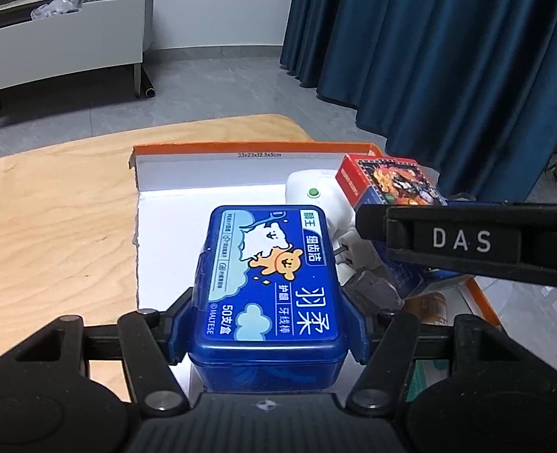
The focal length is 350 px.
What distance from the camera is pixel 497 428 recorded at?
0.150ft

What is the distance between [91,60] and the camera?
930 millimetres

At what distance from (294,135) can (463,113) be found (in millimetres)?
873

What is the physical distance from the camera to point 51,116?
1.053 metres

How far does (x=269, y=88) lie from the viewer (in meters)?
1.464

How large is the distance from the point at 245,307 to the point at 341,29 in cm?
140.1

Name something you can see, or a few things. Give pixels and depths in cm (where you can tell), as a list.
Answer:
- light wooden table (11, 232): 23.4 cm
- blue plastic floss box (268, 270): 14.6 cm
- card pack (389, 180): 22.8 cm
- green button (316, 194)
- open orange cardboard box (252, 149): 29.2 cm

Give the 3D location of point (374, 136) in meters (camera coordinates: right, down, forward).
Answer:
(0.375, -0.348, 1.317)

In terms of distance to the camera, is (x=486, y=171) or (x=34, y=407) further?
(x=486, y=171)

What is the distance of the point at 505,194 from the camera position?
858 mm

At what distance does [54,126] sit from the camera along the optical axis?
1.012 metres

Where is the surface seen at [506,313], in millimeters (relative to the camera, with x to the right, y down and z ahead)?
(613, 239, 788)

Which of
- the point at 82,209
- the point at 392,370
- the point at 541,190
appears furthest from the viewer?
the point at 541,190

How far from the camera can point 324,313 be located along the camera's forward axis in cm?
12.9

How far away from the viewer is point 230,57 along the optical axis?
1642 mm

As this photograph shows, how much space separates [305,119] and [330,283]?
124.2cm

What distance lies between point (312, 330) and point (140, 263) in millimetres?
162

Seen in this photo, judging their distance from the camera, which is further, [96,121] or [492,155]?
[96,121]
